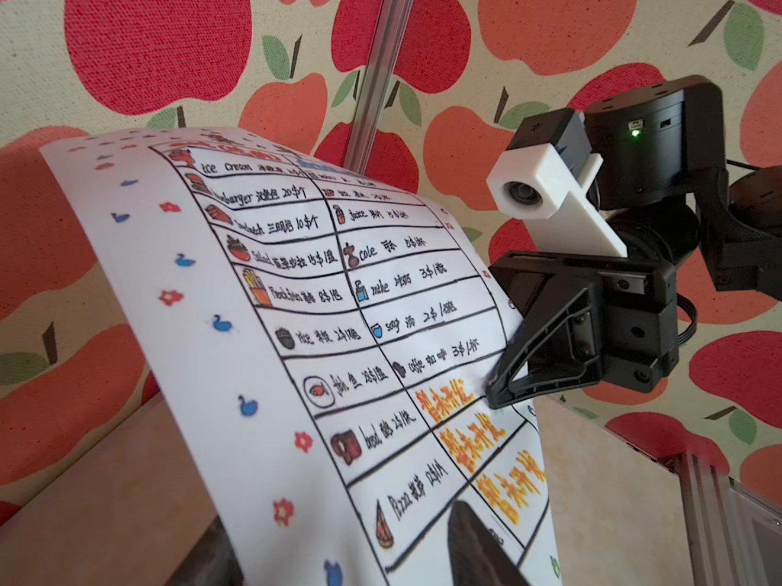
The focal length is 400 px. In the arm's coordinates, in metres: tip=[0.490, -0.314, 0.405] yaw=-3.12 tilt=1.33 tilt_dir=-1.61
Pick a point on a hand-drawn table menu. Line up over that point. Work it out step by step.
Hand-drawn table menu: at (322, 315)
Where the gripper would land: (339, 536)
Offset right in the picture ≈ -0.010 m
Offset up in the picture ≈ 0.068 m
Picture right, in the arm's axes = (cos(yaw), sin(yaw)) = (cos(-3.12), sin(-3.12)) = (-1.000, -0.022)
Picture up, in the arm's axes = (-sin(yaw), cos(yaw)) = (0.022, -1.000)
Move = offset right × picture right + offset up × picture up = -0.010 × (-1.000, -0.022) + 0.068 × (0.022, -1.000) = (0.011, -0.068) m
Goal = tip + move = (0.490, -0.314) + (0.011, -0.068) = (0.501, -0.382) m
Length of the move = √(0.011² + (-0.068)²) = 0.069 m
Lined up before moving (within 0.02 m)? 0.069 ≥ 0.02, so no
